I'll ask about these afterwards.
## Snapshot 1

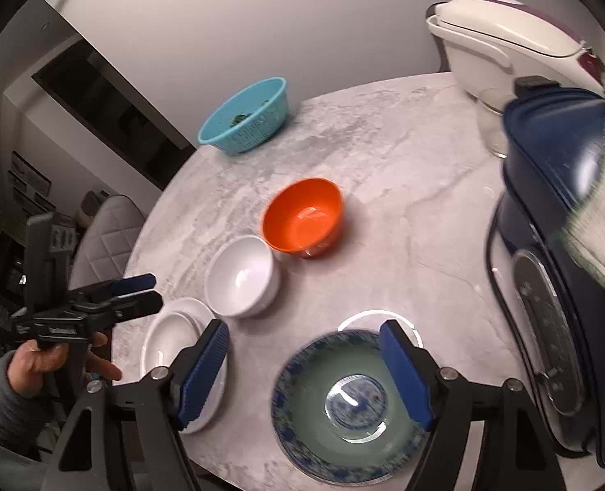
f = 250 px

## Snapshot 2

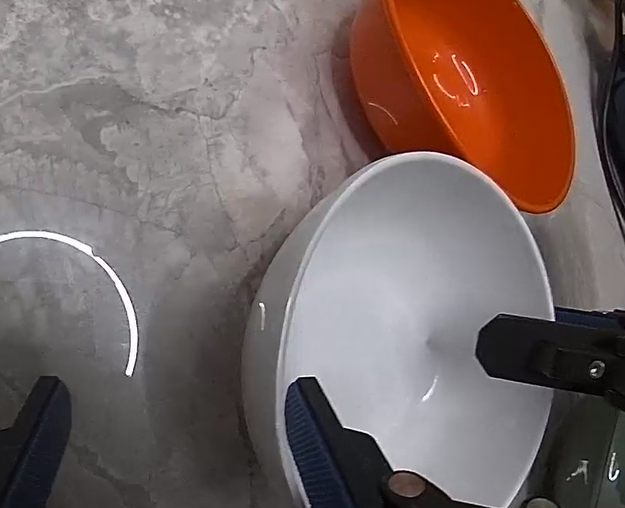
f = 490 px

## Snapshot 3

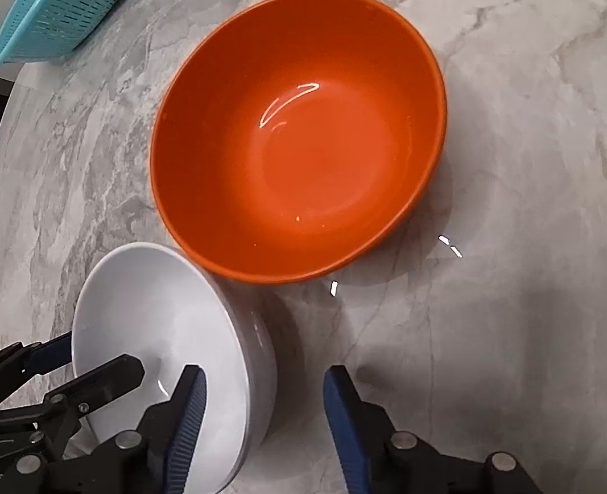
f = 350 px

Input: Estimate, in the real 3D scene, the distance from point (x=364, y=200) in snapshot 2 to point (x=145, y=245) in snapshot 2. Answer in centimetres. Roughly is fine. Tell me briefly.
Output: Around 6 cm, point to point.
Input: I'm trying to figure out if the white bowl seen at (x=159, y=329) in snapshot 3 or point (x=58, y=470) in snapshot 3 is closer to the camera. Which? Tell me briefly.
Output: Looks like point (x=58, y=470) in snapshot 3.
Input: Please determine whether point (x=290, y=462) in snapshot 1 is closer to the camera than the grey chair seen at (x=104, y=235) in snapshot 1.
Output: yes
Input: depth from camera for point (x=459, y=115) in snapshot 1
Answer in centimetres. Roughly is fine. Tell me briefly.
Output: Around 33 cm.
